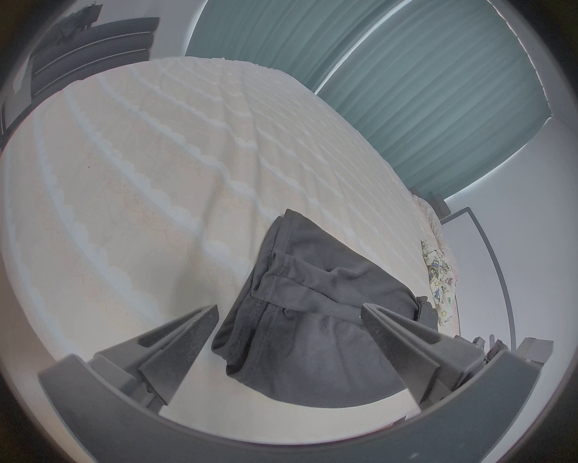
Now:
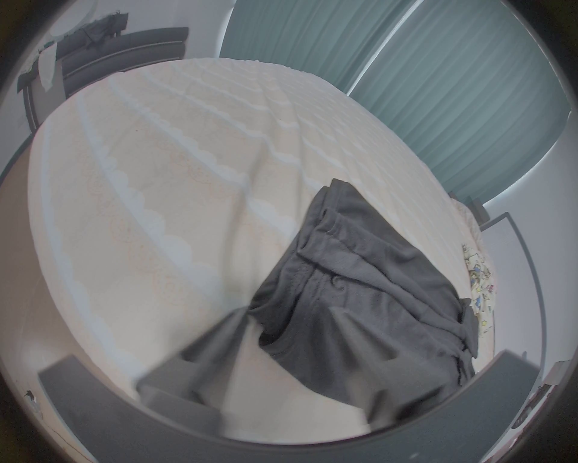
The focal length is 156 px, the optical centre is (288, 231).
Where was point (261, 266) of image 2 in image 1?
[221, 308]
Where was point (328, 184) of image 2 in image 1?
[282, 215]
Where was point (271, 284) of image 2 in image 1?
[230, 323]
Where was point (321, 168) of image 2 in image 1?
[278, 193]
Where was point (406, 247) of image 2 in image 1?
[359, 263]
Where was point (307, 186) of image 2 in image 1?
[262, 217]
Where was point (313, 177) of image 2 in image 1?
[269, 205]
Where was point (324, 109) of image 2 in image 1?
[288, 115]
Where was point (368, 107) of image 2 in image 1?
[336, 105]
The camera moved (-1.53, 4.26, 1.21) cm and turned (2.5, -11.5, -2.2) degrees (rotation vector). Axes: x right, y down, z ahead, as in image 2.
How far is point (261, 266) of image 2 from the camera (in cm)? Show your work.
Same point in image 1: (221, 308)
Lens distortion: too large to triangulate
Depth by eye ≈ 11.1 cm
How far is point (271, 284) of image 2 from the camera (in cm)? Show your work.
Same point in image 1: (230, 323)
Lens distortion: too large to triangulate
Depth by eye ≈ 10.5 cm
